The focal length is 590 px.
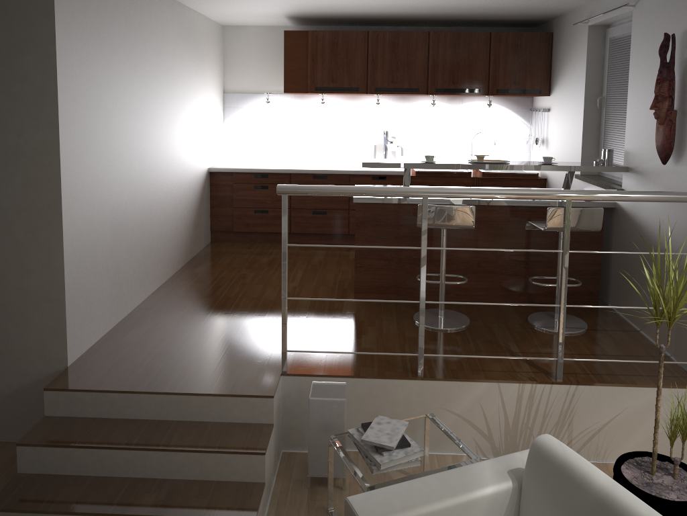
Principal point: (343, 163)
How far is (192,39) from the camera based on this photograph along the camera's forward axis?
5508mm

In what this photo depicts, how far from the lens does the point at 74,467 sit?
111 inches

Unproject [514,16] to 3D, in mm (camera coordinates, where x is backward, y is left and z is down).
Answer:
(-5718, -1662, -1433)

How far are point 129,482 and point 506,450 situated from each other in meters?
1.97

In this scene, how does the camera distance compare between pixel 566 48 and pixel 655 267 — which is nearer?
pixel 655 267

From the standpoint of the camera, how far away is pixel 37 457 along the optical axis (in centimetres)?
282

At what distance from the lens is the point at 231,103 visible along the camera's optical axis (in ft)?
22.1

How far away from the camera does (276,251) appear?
5.90 meters

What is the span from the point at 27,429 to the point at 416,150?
4.57 metres

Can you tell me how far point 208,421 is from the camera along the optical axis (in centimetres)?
303

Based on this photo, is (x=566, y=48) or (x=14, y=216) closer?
(x=14, y=216)

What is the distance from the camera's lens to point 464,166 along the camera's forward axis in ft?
13.8

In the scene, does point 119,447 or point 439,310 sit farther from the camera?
point 439,310

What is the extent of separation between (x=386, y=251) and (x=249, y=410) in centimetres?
176

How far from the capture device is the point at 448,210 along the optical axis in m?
3.78

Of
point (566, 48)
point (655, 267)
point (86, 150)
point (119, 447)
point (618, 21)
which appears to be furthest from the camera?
point (566, 48)

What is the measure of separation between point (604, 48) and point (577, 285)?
2127 millimetres

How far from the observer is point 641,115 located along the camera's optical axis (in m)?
3.95

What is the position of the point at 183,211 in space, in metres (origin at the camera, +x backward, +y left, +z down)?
(-5.33, 1.45, 0.43)

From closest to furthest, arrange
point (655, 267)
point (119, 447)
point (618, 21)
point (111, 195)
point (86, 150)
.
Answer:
1. point (655, 267)
2. point (119, 447)
3. point (86, 150)
4. point (111, 195)
5. point (618, 21)

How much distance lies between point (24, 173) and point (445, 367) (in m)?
2.57

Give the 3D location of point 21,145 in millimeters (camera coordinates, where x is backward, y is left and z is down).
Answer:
(-3182, 1742, -100)

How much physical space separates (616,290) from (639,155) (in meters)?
1.03
